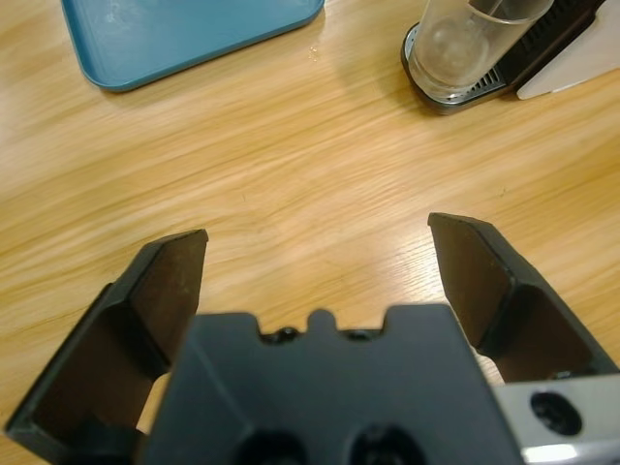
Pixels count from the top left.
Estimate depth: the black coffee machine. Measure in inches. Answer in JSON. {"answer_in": 7.2}
